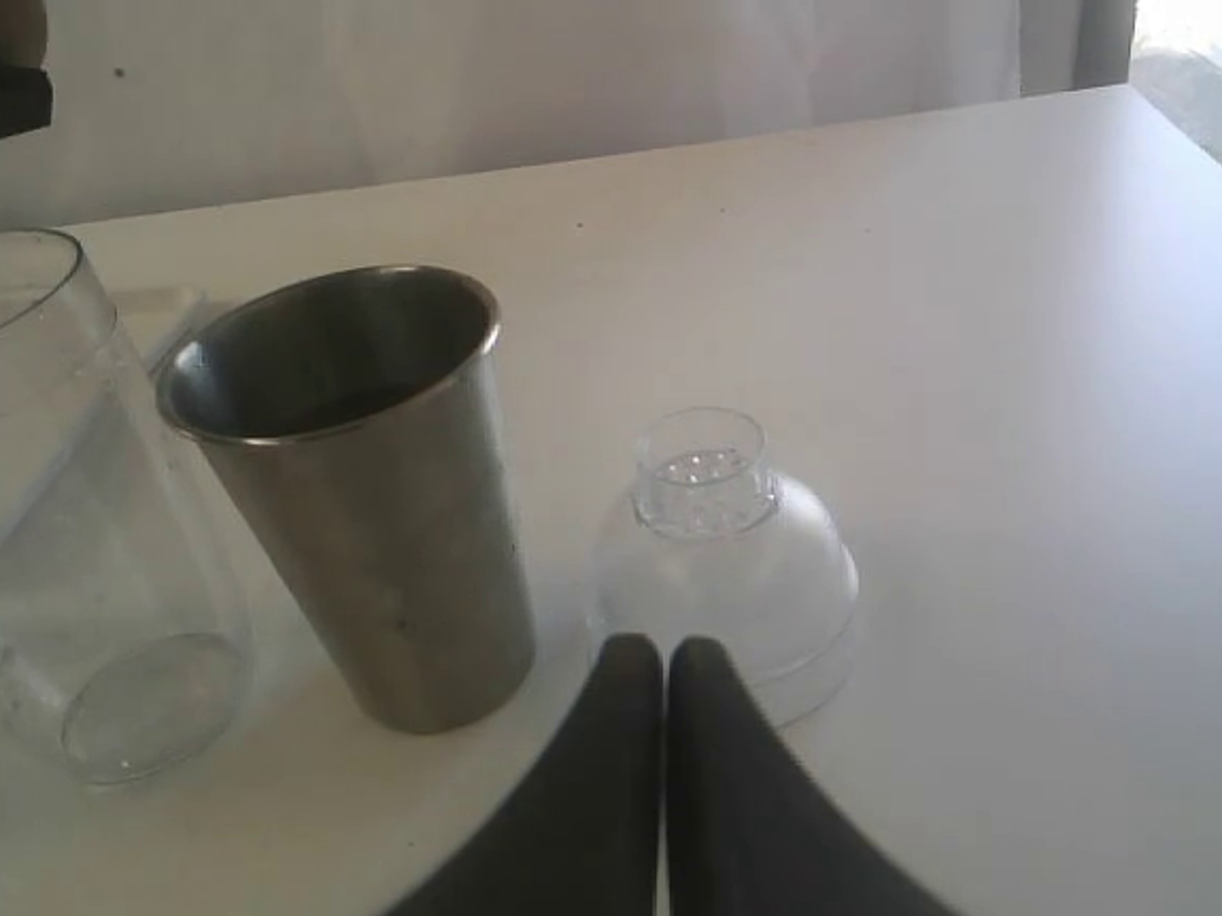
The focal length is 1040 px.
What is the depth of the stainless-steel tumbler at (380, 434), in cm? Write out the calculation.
True span ~ 13.8 cm
Opposite edges: (282, 290), (532, 655)
Apparent span = sqrt((532 - 282)**2 + (655 - 290)**2) = 442 px
Depth = focal length * true span / apparent span = 1040 * 13.8 / 442 = 32.5 cm
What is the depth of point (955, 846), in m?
0.279
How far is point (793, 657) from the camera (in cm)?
33.0
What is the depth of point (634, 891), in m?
0.071
